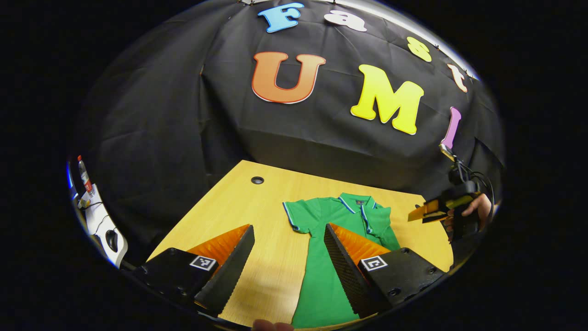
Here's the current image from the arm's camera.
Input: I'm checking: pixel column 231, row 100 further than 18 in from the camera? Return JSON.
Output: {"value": false}
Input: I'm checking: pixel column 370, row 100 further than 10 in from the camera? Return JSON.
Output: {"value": false}
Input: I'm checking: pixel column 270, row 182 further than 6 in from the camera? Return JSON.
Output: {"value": true}
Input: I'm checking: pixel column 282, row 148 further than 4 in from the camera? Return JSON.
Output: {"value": true}
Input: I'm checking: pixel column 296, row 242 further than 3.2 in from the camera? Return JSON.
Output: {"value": true}
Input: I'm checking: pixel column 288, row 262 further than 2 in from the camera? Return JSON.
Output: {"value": true}
